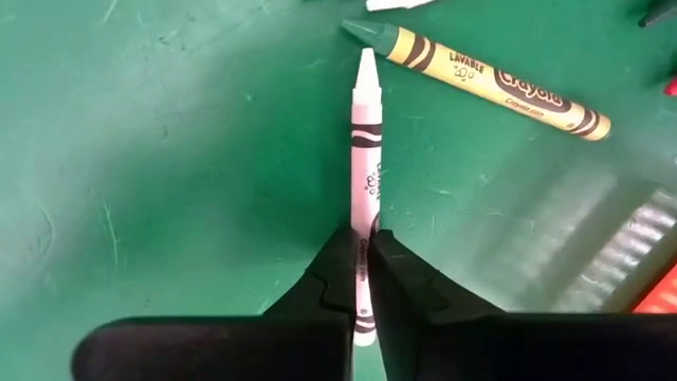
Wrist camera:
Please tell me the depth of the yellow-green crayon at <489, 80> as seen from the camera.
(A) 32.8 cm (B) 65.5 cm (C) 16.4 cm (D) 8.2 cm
D

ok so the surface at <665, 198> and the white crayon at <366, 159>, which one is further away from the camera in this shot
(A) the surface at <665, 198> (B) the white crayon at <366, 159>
A

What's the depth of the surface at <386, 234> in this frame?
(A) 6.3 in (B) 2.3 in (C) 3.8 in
C

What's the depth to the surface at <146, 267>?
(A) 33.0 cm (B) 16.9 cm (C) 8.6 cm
C

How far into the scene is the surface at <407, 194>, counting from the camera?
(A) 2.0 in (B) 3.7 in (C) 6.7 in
B

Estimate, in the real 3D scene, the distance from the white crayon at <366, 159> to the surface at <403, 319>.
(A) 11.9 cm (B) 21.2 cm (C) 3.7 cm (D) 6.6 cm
C

